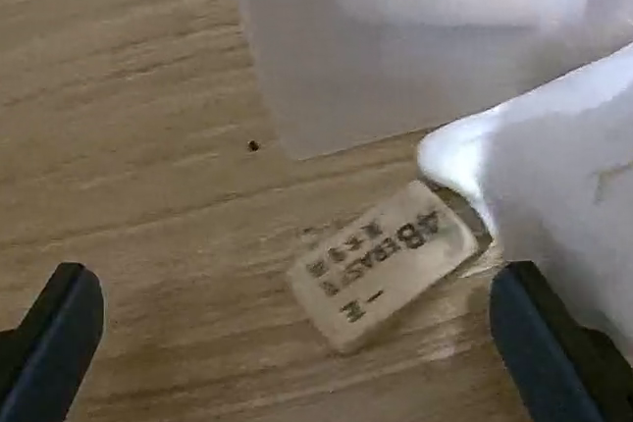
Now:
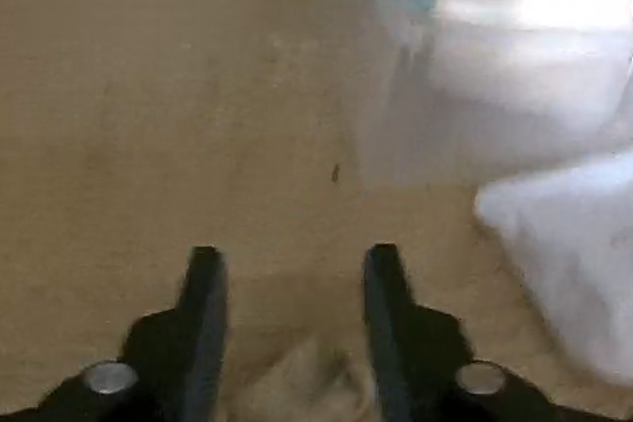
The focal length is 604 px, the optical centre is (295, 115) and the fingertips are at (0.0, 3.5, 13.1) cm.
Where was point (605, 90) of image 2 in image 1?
out of view
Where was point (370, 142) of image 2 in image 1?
[277, 101]
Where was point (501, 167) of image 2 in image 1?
[455, 103]
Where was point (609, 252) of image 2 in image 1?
[609, 188]
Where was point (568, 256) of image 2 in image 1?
[552, 202]
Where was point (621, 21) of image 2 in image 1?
out of view
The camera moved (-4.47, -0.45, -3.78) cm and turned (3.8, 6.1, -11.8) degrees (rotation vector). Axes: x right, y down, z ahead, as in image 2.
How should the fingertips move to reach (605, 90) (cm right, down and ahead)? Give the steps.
Match in image 1: out of view, so can't triangulate
Depth by eye ≈ 17.0 cm
Right of the camera ≈ 9.6 cm
Down from the camera ≈ -0.8 cm
From the fingertips = (right, down, depth) - fingertips = (9.6, -0.8, 17.0) - (0.0, 3.5, 13.1) = (9.6, -4.3, 3.9) cm
Would the fingertips close on that exact spot? no
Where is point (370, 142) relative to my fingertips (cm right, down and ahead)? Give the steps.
Match in image 1: (277, 101)
Lens distortion: small
With the camera's turn undone = (277, 101) rotated by (-3.8, -6.1, 11.8) degrees = (212, 131)
Shift in x = 212 - 370 = -158 px
Pixels from centre = 212 - 295 = -83 px
Depth = (focal length * move right - pixels from centre * move ahead) / shift = (604 * (-4.47) - (-83) * (-3.78)) / (-158) = (-2699.88 - 313.74) / (-158) = -3013.62 / (-158) = 19.1 cm
Right of the camera = (x - centre x) * depth / focal length = (370 - 295) * 19.1 / 604 = 2.4 cm
Down from the camera = (y - centre y) * depth / focal length = (142 - 115) * 19.1 / 604 = 0.9 cm
From the fingertips = (right, down, depth) - fingertips = (2.4, 0.9, 19.1) - (0.0, 3.5, 13.1) = (2.4, -2.6, 6.0) cm
Would the fingertips close on that exact spot? no
